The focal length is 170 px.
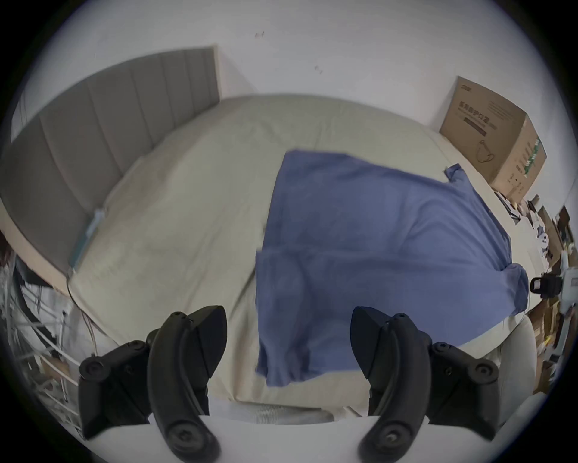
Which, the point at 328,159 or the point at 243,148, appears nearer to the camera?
the point at 328,159

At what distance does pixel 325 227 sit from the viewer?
23.3 centimetres

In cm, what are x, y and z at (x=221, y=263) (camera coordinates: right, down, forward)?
(-8.3, 3.9, 19.7)

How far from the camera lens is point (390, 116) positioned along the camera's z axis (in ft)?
2.230

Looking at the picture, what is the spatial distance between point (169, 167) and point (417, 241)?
53.6 cm

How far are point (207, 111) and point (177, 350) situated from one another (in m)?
0.933

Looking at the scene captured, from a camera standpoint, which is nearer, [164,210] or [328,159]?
[164,210]

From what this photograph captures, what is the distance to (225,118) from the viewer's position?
0.510 m

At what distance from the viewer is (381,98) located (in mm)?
732

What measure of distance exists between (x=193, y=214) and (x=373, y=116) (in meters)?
0.814

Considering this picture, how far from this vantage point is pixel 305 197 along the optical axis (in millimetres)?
264

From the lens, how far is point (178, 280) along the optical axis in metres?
0.180

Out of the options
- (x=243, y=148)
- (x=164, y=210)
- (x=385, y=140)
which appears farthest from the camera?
(x=385, y=140)

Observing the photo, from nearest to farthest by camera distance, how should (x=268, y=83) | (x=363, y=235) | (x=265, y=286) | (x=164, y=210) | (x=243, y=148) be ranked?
(x=265, y=286) → (x=363, y=235) → (x=164, y=210) → (x=243, y=148) → (x=268, y=83)

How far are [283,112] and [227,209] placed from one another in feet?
1.648

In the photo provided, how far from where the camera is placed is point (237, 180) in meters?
0.288

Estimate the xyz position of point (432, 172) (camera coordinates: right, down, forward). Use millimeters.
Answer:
(407, -168, 354)

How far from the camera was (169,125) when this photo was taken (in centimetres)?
46.3

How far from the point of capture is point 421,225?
0.240m

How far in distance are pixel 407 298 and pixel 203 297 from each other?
245 mm

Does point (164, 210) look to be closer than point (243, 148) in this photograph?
Yes

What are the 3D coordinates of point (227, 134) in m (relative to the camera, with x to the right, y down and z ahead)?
(-0.175, -0.276, 0.414)

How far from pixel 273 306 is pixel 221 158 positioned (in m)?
0.322
